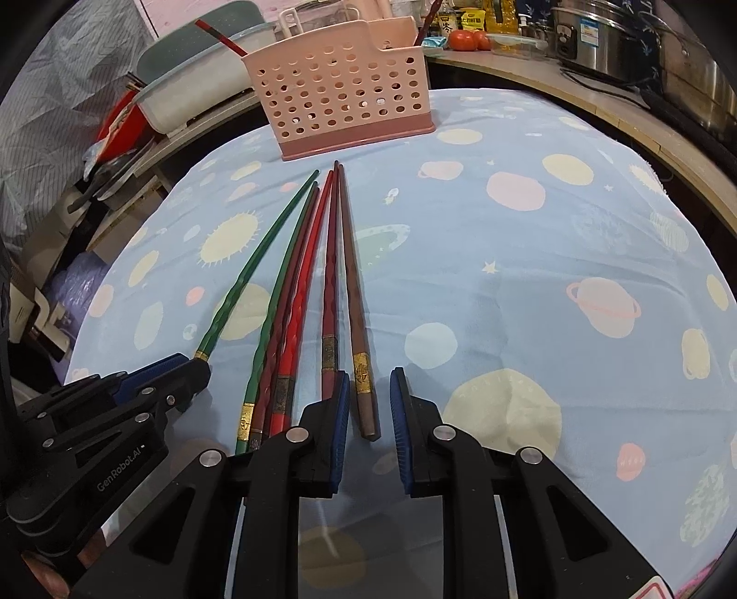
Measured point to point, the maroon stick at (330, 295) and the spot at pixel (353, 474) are 10 centimeters apart.
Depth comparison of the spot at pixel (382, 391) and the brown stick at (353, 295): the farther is the brown stick at (353, 295).
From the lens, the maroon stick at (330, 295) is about 16 centimeters away.
